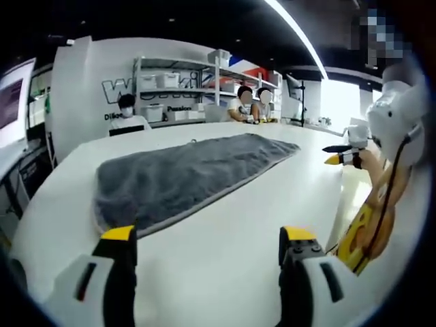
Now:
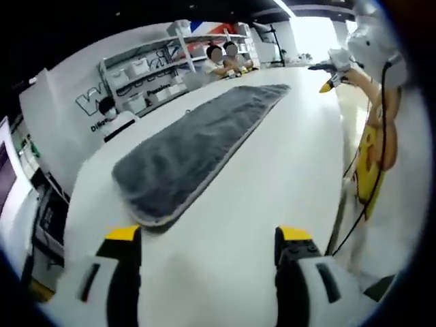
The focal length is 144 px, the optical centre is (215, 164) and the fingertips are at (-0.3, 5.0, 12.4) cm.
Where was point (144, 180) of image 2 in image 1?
[120, 189]
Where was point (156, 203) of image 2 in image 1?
[119, 216]
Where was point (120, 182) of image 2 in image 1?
[99, 180]
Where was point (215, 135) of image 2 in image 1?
[206, 175]
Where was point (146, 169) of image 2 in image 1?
[126, 180]
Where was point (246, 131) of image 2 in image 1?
[238, 182]
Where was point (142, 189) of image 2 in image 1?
[114, 196]
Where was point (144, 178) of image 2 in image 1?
[120, 188]
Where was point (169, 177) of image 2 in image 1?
[142, 198]
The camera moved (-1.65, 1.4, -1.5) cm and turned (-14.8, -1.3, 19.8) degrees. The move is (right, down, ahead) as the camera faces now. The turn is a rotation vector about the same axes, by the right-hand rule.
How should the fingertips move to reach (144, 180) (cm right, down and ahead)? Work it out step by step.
Match in image 1: (120, 189)
Lens distortion: too large to triangulate
Estimated depth ≈ 24.7 cm
Right of the camera ≈ -13.3 cm
Down from the camera ≈ 2.9 cm
From the fingertips = (right, down, depth) - fingertips = (-13.3, 2.9, 24.7) - (-0.3, 5.0, 12.4) = (-13.0, -2.1, 12.3) cm
Between the fingers? no
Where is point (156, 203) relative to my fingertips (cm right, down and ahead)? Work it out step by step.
Match in image 1: (119, 216)
Lens distortion: too large to triangulate
Estimated depth ≈ 19.4 cm
Right of the camera ≈ -8.7 cm
Down from the camera ≈ 5.7 cm
From the fingertips = (right, down, depth) - fingertips = (-8.7, 5.7, 19.4) - (-0.3, 5.0, 12.4) = (-8.4, 0.7, 7.0) cm
Between the fingers? no
